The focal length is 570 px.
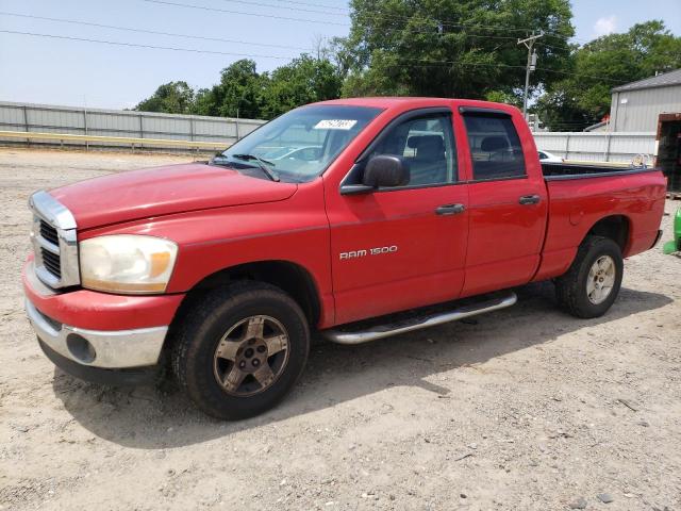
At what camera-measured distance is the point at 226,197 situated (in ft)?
10.8

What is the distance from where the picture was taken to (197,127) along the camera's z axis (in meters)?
34.3

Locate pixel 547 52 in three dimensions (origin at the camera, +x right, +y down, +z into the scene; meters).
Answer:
(19.22, -18.82, 52.81)

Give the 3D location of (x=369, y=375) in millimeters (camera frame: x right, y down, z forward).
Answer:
(213, 871, 4137)

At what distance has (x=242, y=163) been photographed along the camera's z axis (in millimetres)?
4098

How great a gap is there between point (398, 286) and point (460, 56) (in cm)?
4673

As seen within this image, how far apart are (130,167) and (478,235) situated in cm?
1966

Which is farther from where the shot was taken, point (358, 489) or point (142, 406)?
point (142, 406)

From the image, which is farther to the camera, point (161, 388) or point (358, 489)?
point (161, 388)

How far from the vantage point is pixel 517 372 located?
168 inches

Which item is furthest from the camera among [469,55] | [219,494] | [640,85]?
[469,55]

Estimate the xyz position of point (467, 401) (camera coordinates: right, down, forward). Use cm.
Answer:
(84, 97, 378)

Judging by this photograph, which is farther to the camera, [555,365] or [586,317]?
[586,317]

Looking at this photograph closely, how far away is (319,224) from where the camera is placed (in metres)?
3.51

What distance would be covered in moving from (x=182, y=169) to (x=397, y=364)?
6.99ft

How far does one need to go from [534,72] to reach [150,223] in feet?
184

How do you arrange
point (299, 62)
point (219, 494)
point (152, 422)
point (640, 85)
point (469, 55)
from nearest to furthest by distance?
point (219, 494) < point (152, 422) < point (640, 85) < point (469, 55) < point (299, 62)

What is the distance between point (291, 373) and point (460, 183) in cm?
186

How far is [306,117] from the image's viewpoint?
4.47m

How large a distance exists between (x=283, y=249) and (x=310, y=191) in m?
0.42

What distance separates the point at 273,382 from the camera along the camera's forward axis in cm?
350

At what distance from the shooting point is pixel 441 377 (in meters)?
4.13

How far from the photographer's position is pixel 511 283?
4766mm
